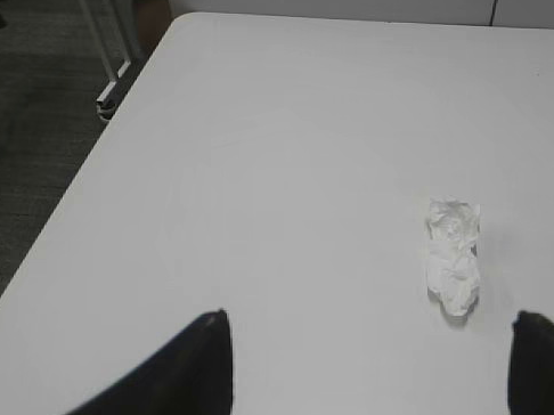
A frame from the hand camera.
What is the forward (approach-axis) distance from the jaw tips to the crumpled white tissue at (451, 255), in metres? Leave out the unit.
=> 0.26
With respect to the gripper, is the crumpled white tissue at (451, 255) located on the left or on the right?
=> right
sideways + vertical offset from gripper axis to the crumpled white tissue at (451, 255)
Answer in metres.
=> right by 0.06 and down by 0.11
